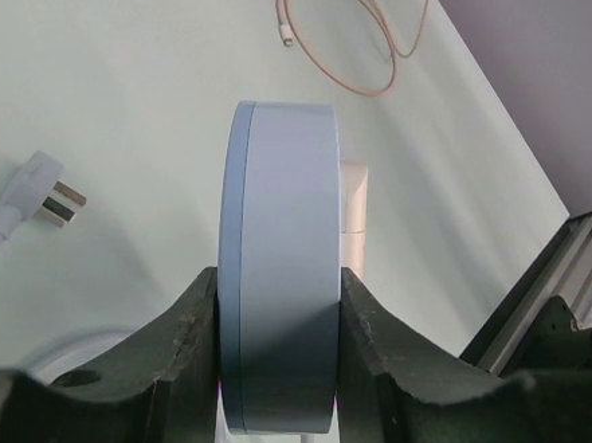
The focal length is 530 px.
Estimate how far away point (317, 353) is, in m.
0.120
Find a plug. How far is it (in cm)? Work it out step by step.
Location: (36, 191)
Opposite edges: (8, 183), (61, 226)
Size in pixels = sqrt((61 - 8)^2 + (226 - 183)^2) = 68 px
Real size ≈ 3.5 cm
Distance from the camera = focal length * real size / size in pixels = 530 * 3.5 / 68 = 27.3 cm
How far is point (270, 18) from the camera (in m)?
0.469
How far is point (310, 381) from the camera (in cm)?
12.2
